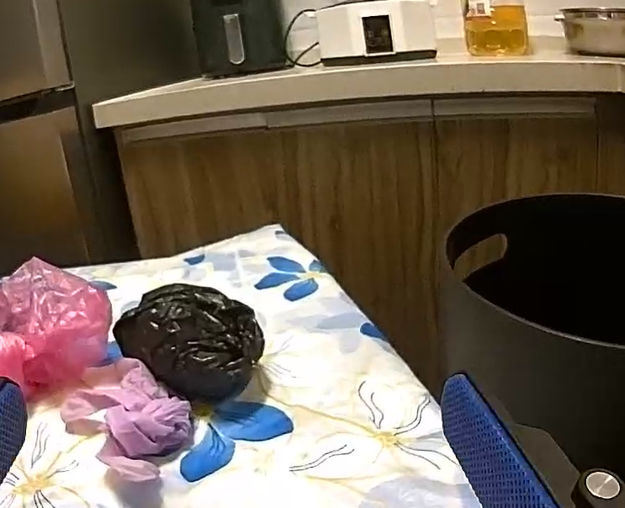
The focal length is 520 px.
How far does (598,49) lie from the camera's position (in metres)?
0.978

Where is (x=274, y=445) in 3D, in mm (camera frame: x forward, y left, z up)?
(262, 18, -103)

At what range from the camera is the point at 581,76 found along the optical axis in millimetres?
718

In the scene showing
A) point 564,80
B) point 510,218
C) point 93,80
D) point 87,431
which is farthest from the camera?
point 93,80

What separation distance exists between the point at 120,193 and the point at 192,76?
0.496m

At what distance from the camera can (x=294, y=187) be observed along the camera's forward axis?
0.917 m

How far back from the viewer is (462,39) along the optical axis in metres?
1.232

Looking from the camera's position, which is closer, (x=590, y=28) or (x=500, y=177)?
(x=500, y=177)

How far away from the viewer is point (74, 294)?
28.9cm

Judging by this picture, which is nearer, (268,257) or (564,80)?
(268,257)

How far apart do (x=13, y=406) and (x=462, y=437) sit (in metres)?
0.100

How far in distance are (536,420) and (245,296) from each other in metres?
0.291

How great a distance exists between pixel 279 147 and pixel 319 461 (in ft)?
2.327

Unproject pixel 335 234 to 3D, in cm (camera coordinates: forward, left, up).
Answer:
(93.5, -4.2, 3.6)

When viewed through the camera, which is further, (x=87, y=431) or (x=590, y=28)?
(x=590, y=28)

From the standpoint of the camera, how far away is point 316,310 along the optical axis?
42.6cm

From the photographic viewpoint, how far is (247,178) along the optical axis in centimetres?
92.7

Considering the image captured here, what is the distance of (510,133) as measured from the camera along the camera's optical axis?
0.802 metres

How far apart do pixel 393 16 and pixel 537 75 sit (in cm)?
36.7

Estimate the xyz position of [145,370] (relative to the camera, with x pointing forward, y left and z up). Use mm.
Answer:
(284, 96, -69)

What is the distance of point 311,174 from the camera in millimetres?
901

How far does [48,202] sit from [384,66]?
2.189ft

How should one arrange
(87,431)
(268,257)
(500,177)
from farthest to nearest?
1. (500,177)
2. (268,257)
3. (87,431)
